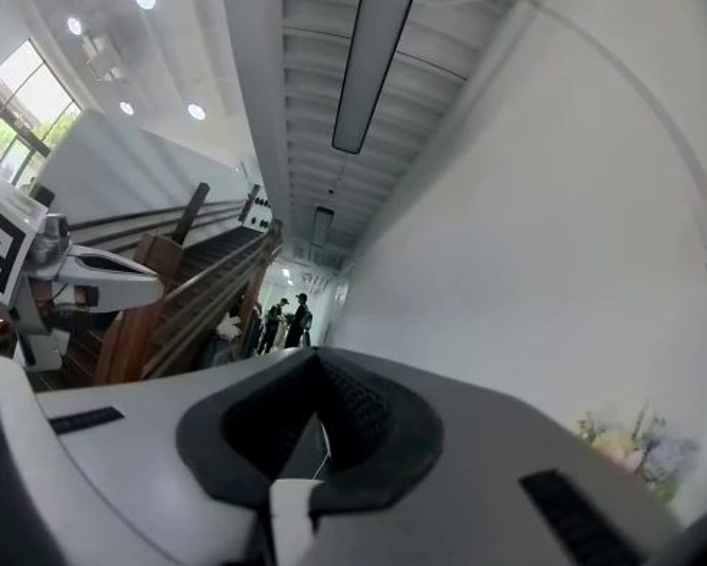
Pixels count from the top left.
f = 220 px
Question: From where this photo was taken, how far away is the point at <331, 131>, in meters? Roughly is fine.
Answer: 1.51 m.

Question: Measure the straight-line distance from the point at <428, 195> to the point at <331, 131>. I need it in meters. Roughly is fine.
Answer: 0.97 m.

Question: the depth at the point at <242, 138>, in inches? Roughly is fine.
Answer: 172 in.

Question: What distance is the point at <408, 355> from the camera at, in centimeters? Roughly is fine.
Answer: 108 cm.

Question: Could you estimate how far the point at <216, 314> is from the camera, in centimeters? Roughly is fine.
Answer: 200 cm.

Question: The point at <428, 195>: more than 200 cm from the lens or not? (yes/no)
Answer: No.

